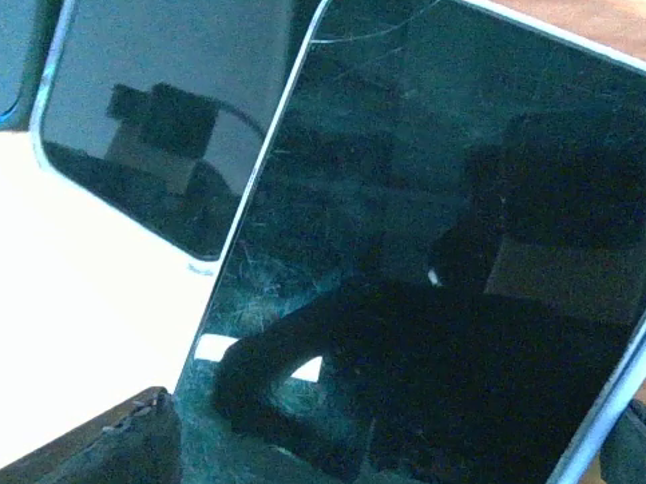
the phone located at (491, 206) separation from fingertips:
4.2 cm
